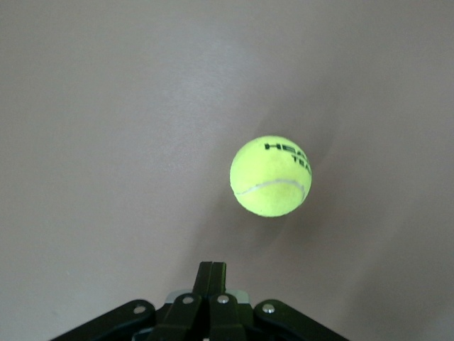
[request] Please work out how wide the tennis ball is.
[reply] about 6.5 cm
